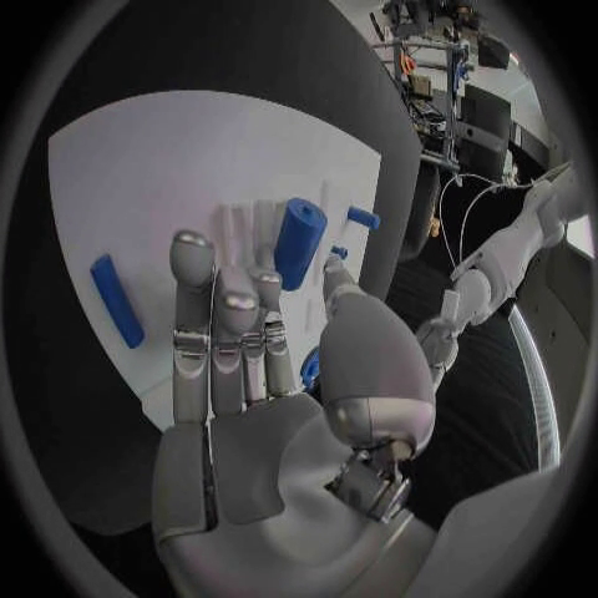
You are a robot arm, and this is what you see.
From the viewpoint of this photo, point (403, 284) is 167.5 cm away.
The small blue peg located at (364, 218) is at a depth of 19.0 cm.
From the viewpoint of this photo, the upright blue cylinder located at (299, 243) is 12.4 cm away.
In the depth comparison of point (324, 201) and point (318, 304), the closer one is point (324, 201).
The range from the camera to point (317, 136) is 13.4 cm.
The distance of the upright blue cylinder located at (299, 243) from the small blue peg located at (364, 218) is about 11.6 cm.
Of point (356, 268) and point (368, 135), the one sitting further away is point (356, 268).
